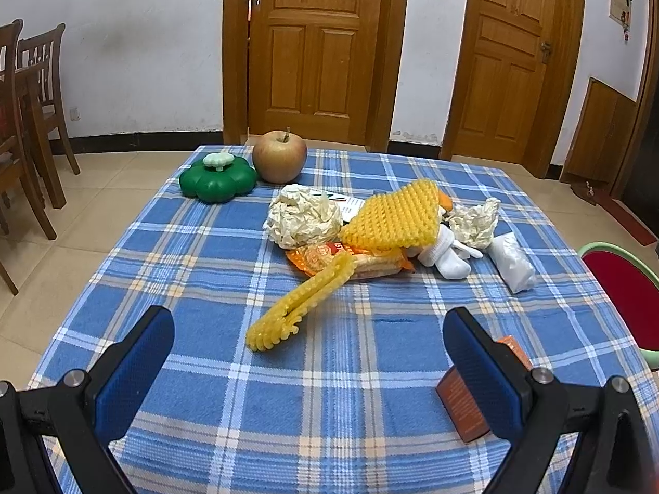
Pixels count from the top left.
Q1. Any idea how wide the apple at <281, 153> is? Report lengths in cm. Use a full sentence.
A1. To grasp the apple at <281, 153>, the gripper must open about 6.5 cm.

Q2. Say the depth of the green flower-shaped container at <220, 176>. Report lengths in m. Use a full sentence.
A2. The green flower-shaped container at <220, 176> lies at roughly 0.362 m from the camera.

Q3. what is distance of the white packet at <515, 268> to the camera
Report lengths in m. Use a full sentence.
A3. Seen from the camera, the white packet at <515, 268> lies at a depth of 0.258 m.

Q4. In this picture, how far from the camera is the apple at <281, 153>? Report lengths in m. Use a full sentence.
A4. The apple at <281, 153> is at a depth of 0.379 m.

